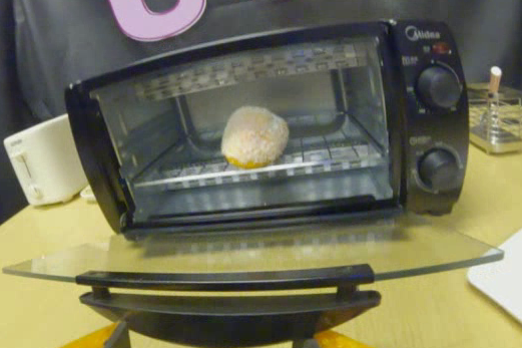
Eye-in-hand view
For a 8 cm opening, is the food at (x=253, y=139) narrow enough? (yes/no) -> Yes.
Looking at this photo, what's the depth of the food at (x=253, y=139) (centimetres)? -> Approximately 28.0 cm.
